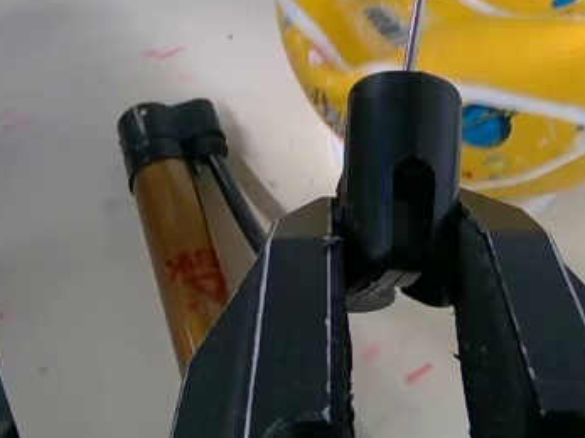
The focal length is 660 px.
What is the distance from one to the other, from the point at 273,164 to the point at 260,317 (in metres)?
0.26

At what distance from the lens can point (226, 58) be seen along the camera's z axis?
0.37 meters

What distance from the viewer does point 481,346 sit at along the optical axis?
0.253 feet

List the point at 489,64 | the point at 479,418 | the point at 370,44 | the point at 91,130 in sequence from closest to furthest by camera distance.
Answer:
the point at 479,418
the point at 489,64
the point at 370,44
the point at 91,130

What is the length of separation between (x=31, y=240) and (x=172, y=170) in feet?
0.24

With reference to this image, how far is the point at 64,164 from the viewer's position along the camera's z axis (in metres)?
0.33

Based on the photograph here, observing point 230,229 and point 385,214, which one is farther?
point 230,229

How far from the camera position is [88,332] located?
0.907 feet

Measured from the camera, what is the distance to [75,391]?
10.29 inches

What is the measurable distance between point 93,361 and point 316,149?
0.14 metres

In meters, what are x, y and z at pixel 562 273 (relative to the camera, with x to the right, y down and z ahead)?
(0.030, 0.006, 0.073)

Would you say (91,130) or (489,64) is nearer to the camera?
(489,64)

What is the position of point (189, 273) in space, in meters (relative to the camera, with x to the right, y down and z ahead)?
(-0.039, 0.020, 0.255)

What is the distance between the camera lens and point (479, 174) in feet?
0.74

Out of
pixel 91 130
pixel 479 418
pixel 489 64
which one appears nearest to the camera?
pixel 479 418

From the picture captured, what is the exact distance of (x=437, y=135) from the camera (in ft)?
0.29

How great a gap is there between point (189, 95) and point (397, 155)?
27.9cm

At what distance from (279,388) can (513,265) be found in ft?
0.10

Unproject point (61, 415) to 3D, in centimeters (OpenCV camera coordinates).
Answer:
(-8.6, 7.3, 25.6)

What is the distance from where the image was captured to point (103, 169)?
0.33m

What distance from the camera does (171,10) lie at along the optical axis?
39.5 cm

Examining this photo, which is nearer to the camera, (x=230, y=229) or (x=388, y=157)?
(x=388, y=157)

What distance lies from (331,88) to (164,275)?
95 millimetres
